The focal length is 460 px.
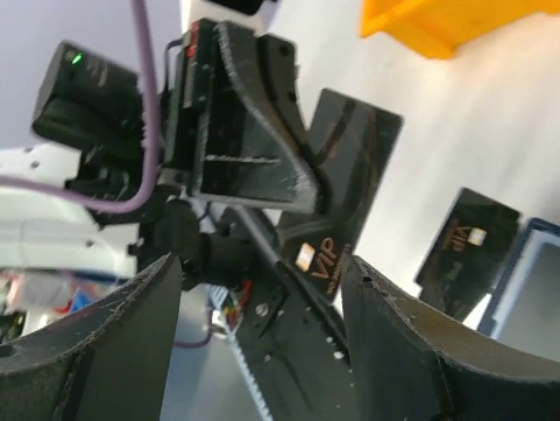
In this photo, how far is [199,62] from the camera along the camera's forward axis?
0.817ft

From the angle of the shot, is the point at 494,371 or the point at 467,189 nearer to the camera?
the point at 494,371

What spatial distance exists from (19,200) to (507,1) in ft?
1.31

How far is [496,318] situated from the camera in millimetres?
291

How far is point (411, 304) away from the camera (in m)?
0.10

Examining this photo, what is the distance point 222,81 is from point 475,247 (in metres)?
0.21

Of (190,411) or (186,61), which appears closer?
(186,61)

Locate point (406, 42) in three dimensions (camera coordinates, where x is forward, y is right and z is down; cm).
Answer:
(38.0, 10.6, -14.1)

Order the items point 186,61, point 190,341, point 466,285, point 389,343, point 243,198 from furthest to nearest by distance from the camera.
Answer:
point 190,341, point 466,285, point 186,61, point 243,198, point 389,343

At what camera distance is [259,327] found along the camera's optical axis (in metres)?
0.52

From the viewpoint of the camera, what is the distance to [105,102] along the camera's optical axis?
29.4 centimetres

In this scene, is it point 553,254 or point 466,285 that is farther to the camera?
point 466,285

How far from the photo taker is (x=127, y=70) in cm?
30.7

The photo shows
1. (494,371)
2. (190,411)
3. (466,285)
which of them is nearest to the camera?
(494,371)

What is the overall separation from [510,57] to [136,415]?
358 millimetres

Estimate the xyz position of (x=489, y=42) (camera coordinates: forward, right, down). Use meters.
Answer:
(0.361, 0.167, -0.134)

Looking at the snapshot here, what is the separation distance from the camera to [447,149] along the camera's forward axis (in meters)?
0.37

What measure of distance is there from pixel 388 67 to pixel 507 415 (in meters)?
0.44

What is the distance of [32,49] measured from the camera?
63.7cm

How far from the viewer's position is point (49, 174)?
36.1 centimetres

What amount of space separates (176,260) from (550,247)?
9.24 inches

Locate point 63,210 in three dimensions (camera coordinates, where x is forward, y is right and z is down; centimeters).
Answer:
(37.3, -18.0, 0.0)

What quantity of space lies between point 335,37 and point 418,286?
0.32 meters
